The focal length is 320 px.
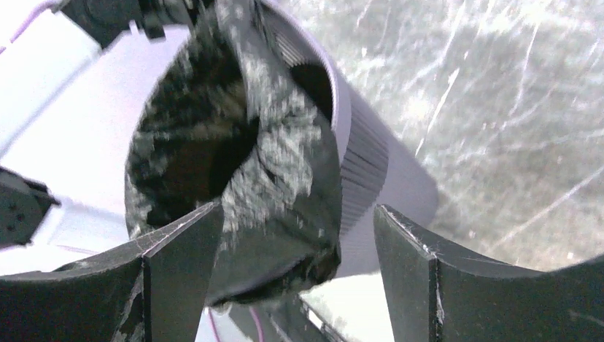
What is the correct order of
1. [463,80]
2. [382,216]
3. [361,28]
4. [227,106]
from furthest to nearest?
[361,28] → [463,80] → [227,106] → [382,216]

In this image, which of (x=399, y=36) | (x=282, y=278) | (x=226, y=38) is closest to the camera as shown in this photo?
(x=282, y=278)

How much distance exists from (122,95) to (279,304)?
0.525m

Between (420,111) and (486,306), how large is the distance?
1.529 ft

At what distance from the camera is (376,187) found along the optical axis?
0.864ft

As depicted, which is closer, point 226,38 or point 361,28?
point 226,38

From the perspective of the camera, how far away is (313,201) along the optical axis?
0.181 meters

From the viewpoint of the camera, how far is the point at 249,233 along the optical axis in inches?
7.56

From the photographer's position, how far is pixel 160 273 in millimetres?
88

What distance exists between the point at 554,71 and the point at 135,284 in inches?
19.37

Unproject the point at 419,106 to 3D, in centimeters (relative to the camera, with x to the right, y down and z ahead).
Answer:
(18.1, -10.0, 48.2)

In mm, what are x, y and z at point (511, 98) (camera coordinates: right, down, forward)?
(275, -95, 404)

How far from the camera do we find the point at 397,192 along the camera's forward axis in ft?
1.000

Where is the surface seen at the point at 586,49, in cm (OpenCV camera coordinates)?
(34.2, -14.5, 36.7)

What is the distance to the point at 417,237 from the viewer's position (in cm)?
9.7

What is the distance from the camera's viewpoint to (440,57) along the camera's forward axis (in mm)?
480

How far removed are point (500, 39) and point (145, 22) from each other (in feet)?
1.552

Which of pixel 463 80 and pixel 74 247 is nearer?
pixel 74 247

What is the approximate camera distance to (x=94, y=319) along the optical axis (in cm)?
6.2

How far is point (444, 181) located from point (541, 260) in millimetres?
142

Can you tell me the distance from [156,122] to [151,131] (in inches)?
0.46

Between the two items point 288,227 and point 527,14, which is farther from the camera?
point 527,14

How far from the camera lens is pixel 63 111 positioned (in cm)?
60.7
